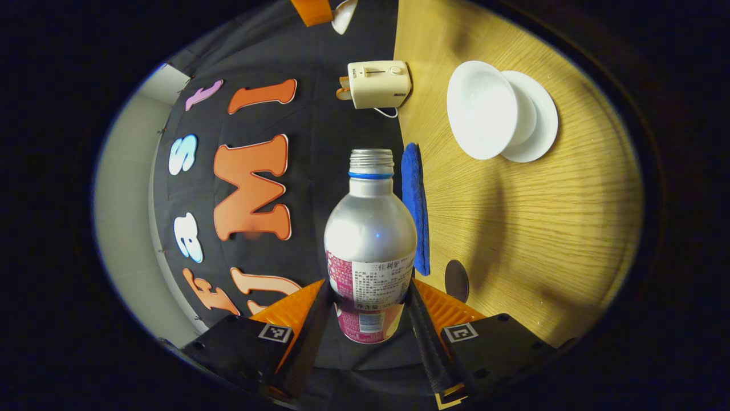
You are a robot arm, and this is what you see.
Prompt: Tell me the distance from the viewpoint to the spot at pixel (278, 131).
(A) 19.1 inches (B) 77.4 inches (C) 155.5 inches (D) 38.5 inches
Response: (A)

Prompt: Which is more close to camera, the spot at pixel (392, 306) or the spot at pixel (280, 156)?
(A) the spot at pixel (392, 306) (B) the spot at pixel (280, 156)
Response: (A)

Prompt: Less than 10 inches between the lens and the spot at pixel (219, 195)?
(A) Yes (B) No
Response: (B)

Prompt: So how much further back is the spot at pixel (376, 79) than the spot at pixel (484, 261), then?
(A) 2.4 inches (B) 5.5 inches (C) 1.5 inches (D) 3.6 inches
Response: (B)

